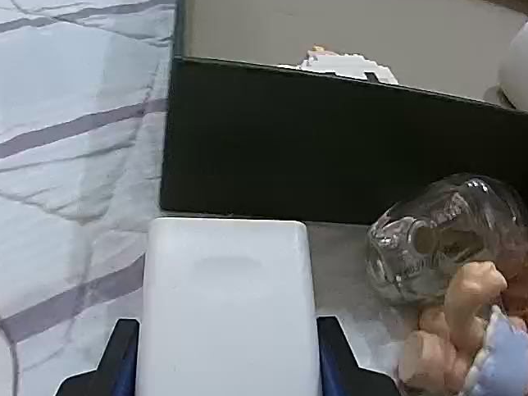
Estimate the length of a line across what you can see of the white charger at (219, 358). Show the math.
Real size ≈ 3.7 cm
Opposite edges: (138, 354), (318, 363)
Size in the image = √((318 - 138)² + (363 - 354)²) = 180 px
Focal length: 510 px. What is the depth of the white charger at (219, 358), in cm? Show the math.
Depth = focal length × real size / size in the image = 510 × 3.7 / 180 = 10.5 cm
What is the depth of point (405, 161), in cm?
13.4
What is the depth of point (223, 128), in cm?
12.5
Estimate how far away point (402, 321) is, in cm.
14.0
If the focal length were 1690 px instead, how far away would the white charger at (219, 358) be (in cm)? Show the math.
Depth = focal length × real size / size in the image = 1690 × 3.7 / 180 = 34.7 cm
